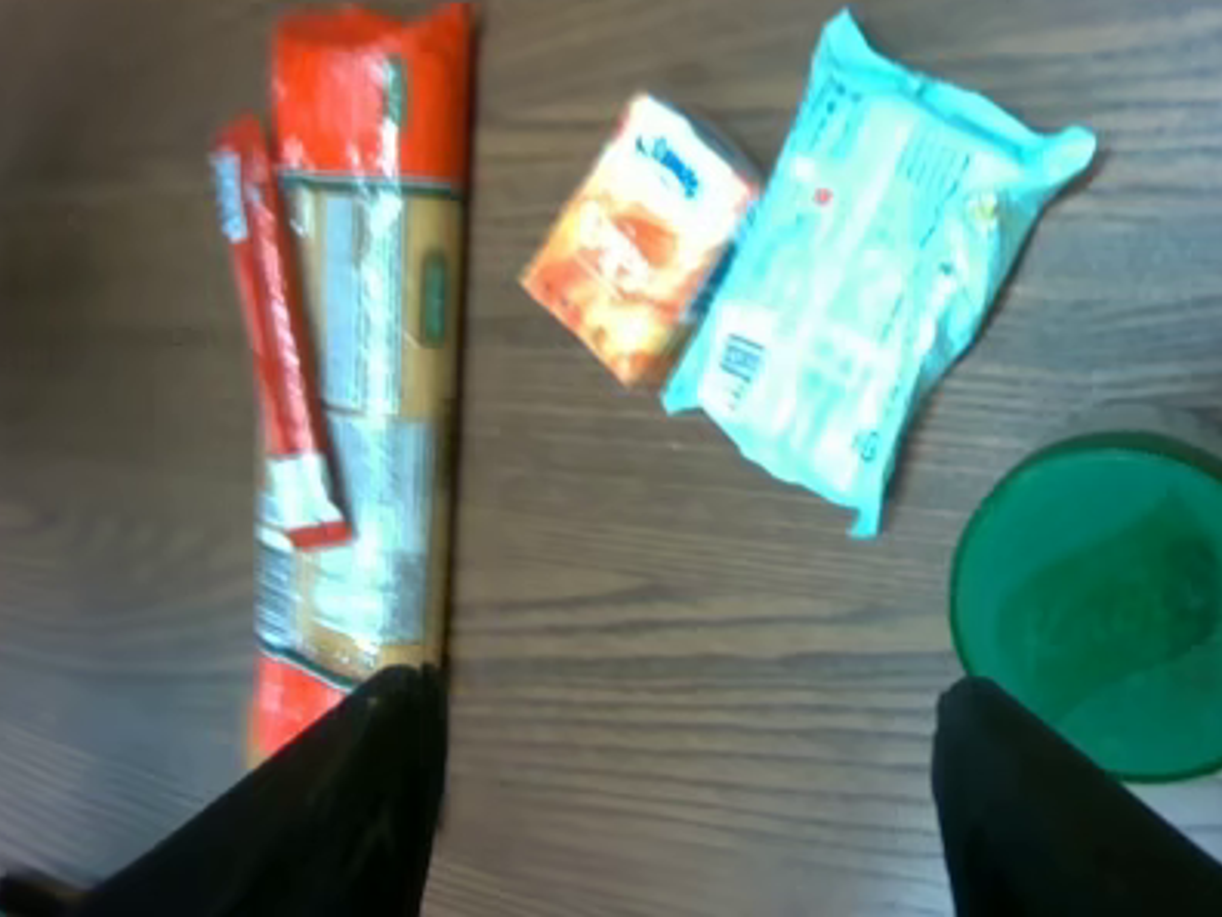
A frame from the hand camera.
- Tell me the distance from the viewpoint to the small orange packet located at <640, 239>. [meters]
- The z-distance from the camera to the small orange packet located at <640, 239> is 0.302 m.
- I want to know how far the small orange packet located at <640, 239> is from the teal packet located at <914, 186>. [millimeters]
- The small orange packet located at <640, 239> and the teal packet located at <914, 186> are 84 mm apart.
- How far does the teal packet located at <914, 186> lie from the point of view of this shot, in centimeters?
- The distance from the camera to the teal packet located at <914, 186> is 26.4 cm.
